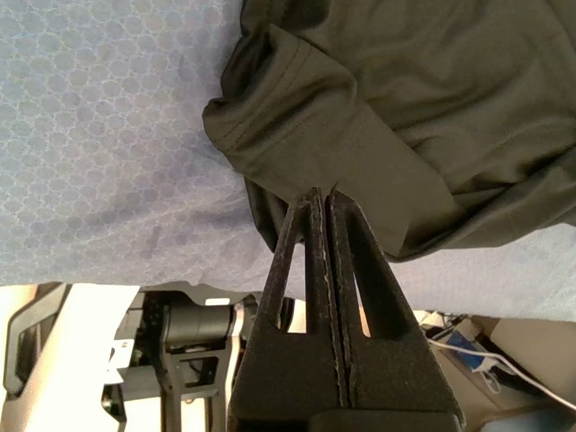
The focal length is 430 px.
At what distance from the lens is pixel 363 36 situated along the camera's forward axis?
0.208 meters

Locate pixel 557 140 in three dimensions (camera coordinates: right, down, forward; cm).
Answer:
(19.4, -5.4, 30.7)

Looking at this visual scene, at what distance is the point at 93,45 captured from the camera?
0.541ft

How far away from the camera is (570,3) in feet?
0.821

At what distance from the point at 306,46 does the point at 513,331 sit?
1.452 m

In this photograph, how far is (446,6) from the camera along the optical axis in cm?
22.2

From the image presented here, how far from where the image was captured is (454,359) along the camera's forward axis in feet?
4.672

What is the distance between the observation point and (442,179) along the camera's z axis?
0.878 ft

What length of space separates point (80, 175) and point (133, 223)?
1.30 inches

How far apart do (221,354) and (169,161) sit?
0.675 metres

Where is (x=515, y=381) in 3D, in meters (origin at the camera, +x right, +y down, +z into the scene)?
(0.709, 0.518, 1.326)

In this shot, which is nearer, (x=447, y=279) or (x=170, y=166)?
(x=170, y=166)

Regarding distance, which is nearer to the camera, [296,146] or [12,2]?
[12,2]

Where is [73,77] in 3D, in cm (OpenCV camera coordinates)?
(-8.5, -5.5, 16.8)

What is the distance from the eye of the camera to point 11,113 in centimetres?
16.6

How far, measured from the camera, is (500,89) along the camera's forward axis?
259 mm

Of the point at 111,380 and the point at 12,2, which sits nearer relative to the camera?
the point at 12,2

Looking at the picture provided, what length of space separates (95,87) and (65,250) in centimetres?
8.6

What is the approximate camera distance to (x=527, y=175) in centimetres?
31.0

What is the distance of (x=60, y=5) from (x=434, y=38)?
177 millimetres

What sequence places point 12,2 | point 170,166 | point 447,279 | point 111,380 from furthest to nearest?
point 111,380 → point 447,279 → point 170,166 → point 12,2

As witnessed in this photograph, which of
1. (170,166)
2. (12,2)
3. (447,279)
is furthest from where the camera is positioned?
(447,279)

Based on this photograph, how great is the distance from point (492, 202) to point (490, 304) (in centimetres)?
20.5
